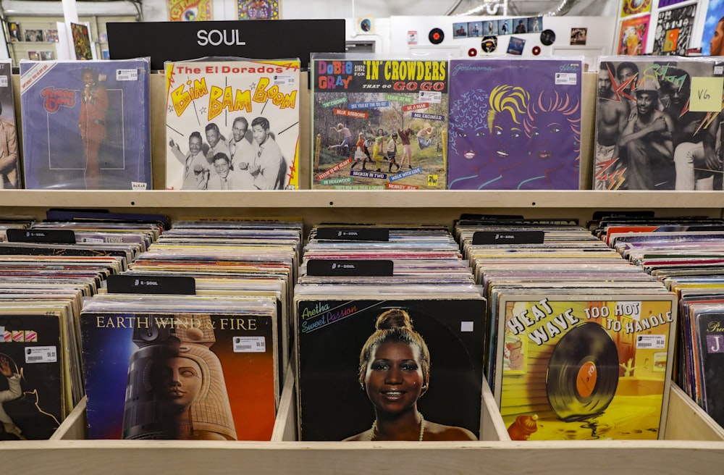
The spot at pixel (448, 109) further away than the black album cover @ (386, 376)?
Yep.

How much is the distance from the heatwave album cover @ (583, 366) to the purple album cover @ (514, 124), in feet? Just the number.
1.8

How far from the camera would you say the vinyl record album cover @ (179, 375) is, in feet? Just the number.
3.5

Checking: how far is the spot at pixel (457, 137) from my camera right now, in feet? Just the number.
4.6

Which is nearest the camera out of the purple album cover @ (514, 124) and the heatwave album cover @ (583, 366)?
heatwave album cover

For this image, determine the depth of the spot at pixel (44, 103). (in feet) Just the number.
4.6

What's the range from the camera to the spot at pixel (329, 44), in feet? Just the number.
4.8

What is the direct line distance between the black album cover @ (386, 376) and the vinyl record album cover @ (179, 375), in feet? Just the number.
1.2

